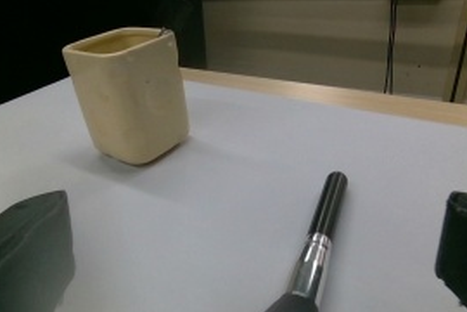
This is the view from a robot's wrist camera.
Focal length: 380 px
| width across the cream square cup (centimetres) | 9.9 |
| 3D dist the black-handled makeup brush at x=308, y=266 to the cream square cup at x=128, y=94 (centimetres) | 20.2 |
